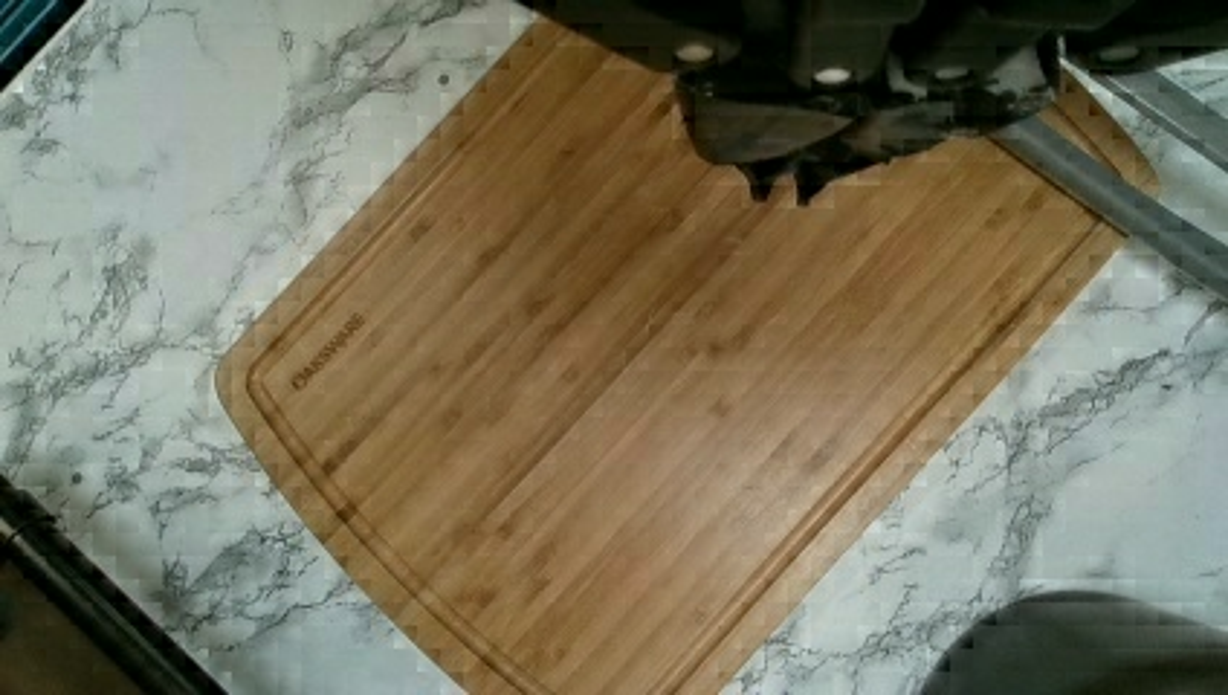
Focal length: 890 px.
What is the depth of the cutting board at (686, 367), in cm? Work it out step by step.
True size ~ 29.0 cm
Edges: (431, 137), (861, 525)
Size in pixels = sqrt((861 - 431)**2 + (525 - 137)**2) = 579 px
Depth = focal length * true size / size in pixels = 890 * 29.0 / 579 = 44.6 cm
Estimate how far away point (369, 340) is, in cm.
45.6
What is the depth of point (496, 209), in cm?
45.8
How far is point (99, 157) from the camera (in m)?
0.492
